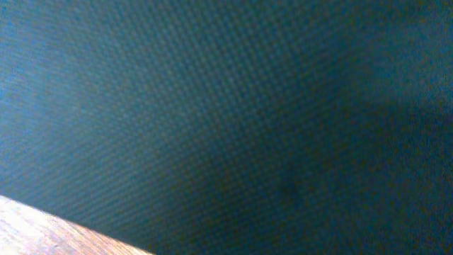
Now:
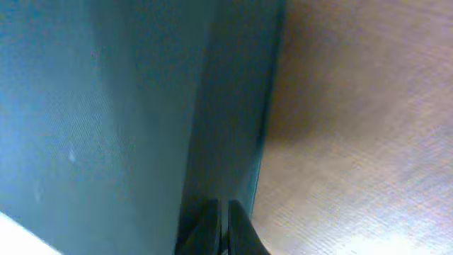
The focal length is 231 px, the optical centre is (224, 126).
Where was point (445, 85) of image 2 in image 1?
out of view
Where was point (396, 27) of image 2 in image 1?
out of view
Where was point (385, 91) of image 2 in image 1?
out of view
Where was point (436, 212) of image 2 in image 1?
out of view
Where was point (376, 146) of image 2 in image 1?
out of view
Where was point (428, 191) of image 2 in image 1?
out of view
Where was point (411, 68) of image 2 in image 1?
out of view
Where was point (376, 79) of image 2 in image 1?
out of view
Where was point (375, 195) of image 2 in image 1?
out of view
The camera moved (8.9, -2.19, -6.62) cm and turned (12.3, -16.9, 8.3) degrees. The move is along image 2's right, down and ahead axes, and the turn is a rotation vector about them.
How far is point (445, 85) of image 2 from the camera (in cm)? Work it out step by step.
In image 1: out of view, so can't triangulate
Depth by eye ~ 10.5 cm
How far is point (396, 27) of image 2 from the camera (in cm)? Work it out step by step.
In image 1: out of view, so can't triangulate
Depth by eye ~ 11.3 cm
